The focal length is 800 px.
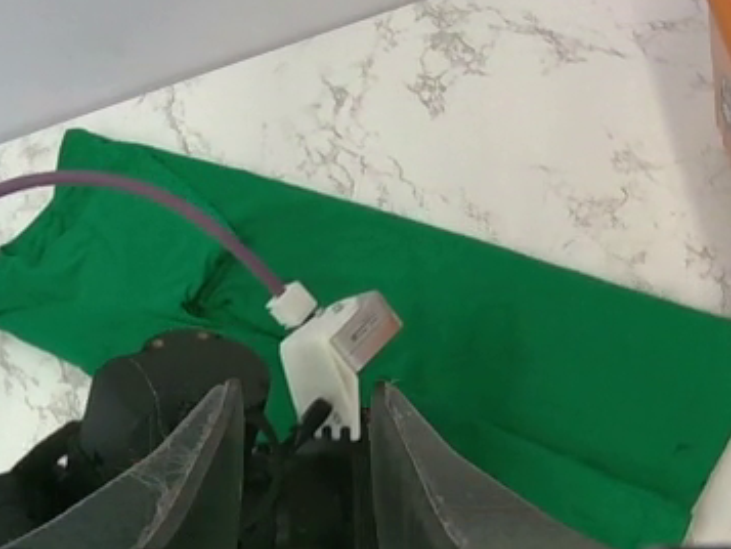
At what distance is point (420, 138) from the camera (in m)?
0.630

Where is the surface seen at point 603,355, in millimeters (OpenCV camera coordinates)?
(143, 49, 490)

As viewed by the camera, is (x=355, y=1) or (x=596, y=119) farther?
(x=355, y=1)

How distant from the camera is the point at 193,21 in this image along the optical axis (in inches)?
28.30

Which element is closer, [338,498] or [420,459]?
[420,459]

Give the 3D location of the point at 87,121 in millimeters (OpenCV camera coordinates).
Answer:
(-281, -154, 794)

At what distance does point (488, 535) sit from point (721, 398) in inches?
16.43

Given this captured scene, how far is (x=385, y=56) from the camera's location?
690mm

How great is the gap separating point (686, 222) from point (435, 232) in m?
0.164

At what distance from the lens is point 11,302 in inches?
26.79

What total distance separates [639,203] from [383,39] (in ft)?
0.919

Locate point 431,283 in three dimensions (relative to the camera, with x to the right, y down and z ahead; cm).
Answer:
(4.5, 0.7, 55.8)

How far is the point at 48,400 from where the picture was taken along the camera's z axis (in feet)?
2.058

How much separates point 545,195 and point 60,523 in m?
0.513

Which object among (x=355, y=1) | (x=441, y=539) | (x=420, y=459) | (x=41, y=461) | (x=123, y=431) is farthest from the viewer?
(x=355, y=1)

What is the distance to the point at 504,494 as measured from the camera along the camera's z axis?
0.312 ft

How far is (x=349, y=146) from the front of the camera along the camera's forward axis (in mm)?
653

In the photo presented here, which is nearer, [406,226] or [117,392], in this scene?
[117,392]

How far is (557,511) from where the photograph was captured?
0.455 meters

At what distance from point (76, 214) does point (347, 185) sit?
10.21 inches

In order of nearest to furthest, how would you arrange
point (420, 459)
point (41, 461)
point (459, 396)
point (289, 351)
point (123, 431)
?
1. point (420, 459)
2. point (123, 431)
3. point (41, 461)
4. point (289, 351)
5. point (459, 396)

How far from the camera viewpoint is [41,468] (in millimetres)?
343
